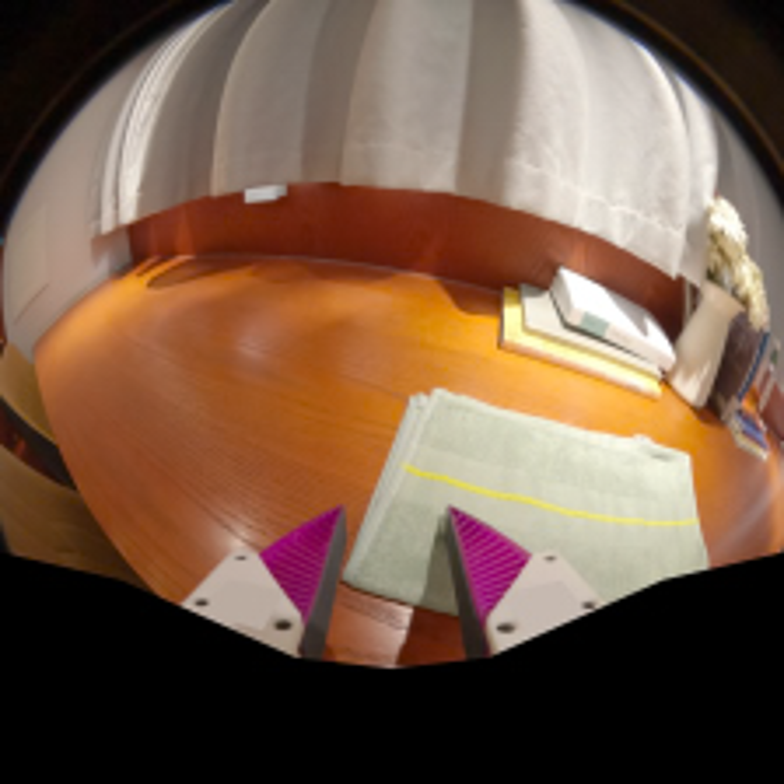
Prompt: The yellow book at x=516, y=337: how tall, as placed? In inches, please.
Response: It's 0.8 inches tall.

